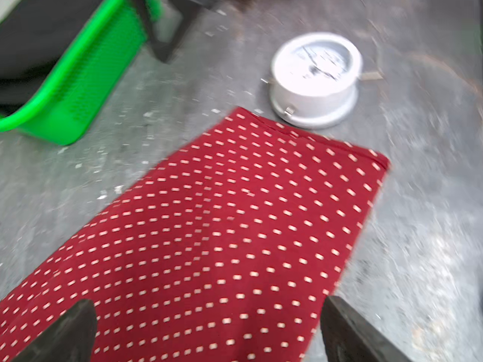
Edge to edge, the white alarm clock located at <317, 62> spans 80 mm.
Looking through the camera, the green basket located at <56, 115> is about 335 mm away.
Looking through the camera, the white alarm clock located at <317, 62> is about 270 mm away.
